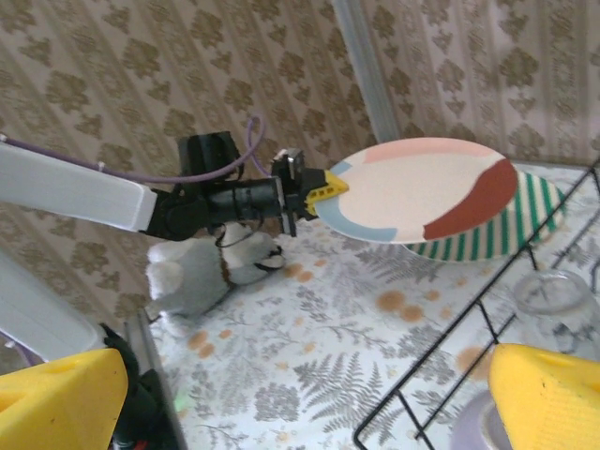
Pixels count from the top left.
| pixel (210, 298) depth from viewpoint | 65.2 cm |
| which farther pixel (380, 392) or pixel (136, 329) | pixel (136, 329) |
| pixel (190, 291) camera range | 62.7 cm |
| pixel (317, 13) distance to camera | 81.5 cm |
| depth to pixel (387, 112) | 93.7 cm |
